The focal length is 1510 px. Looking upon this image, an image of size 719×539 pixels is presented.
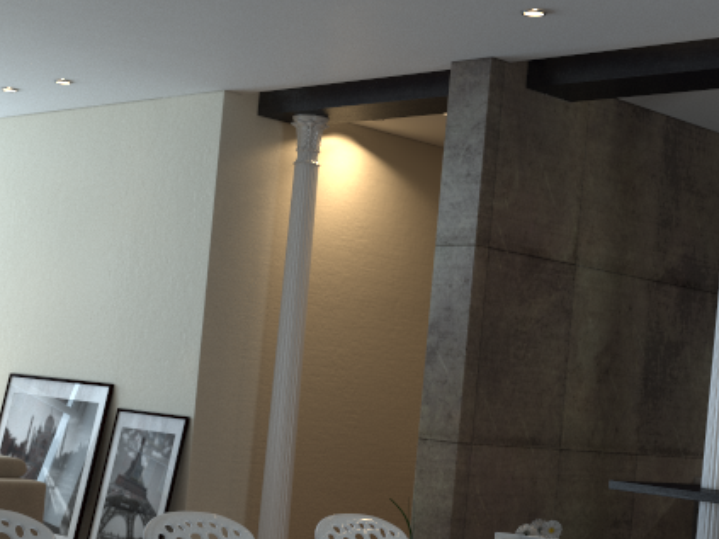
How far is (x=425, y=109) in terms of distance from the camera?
29.0 feet

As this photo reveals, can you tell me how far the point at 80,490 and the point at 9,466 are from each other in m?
1.52

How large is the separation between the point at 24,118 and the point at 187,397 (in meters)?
2.79

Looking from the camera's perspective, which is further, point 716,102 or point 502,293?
point 716,102

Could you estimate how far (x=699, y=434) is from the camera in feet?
30.6

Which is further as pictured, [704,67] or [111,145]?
[111,145]

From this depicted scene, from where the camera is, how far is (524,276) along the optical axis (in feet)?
26.4

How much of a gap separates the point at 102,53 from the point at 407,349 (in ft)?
10.6

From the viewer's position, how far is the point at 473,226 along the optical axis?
7788 mm

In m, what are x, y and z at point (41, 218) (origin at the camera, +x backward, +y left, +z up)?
(-10.42, 2.22, 0.36)

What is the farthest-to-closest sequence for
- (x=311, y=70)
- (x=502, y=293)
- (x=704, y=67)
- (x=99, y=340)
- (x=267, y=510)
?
(x=99, y=340) → (x=267, y=510) → (x=311, y=70) → (x=502, y=293) → (x=704, y=67)

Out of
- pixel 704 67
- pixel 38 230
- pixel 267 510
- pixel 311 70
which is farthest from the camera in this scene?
pixel 38 230

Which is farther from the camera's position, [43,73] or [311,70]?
[43,73]

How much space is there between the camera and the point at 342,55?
8054mm

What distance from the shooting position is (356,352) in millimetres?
10126

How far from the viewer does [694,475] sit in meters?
9.31

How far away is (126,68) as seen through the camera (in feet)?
29.0

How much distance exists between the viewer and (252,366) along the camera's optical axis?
30.9 ft

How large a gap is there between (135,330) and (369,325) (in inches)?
64.4

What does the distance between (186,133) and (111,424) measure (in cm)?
193

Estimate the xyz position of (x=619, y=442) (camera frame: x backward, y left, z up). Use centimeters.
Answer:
(-872, -147, -99)

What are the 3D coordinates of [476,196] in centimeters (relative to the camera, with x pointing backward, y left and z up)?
(-780, -59, 37)

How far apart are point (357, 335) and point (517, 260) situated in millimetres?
2327
